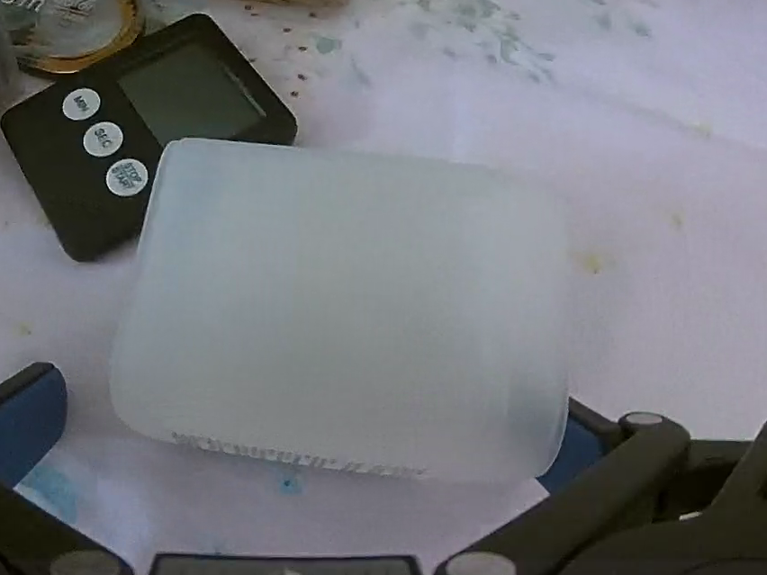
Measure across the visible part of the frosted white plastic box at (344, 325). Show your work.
Physical size ~ 6.0 cm
Opposite edges: (328, 469), (364, 152)
Apparent size = sqrt((364 - 328)**2 + (469 - 152)**2) = 319 px
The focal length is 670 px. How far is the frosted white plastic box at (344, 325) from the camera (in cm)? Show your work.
Distance = focal length * physical size / apparent size = 670 * 6.0 / 319 = 12.6 cm
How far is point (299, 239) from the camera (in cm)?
12.3
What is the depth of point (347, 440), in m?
0.110
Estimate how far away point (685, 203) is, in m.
0.175
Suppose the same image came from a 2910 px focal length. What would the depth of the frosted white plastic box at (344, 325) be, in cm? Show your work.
Distance = focal length * physical size / apparent size = 2910 * 6.0 / 319 = 54.7 cm
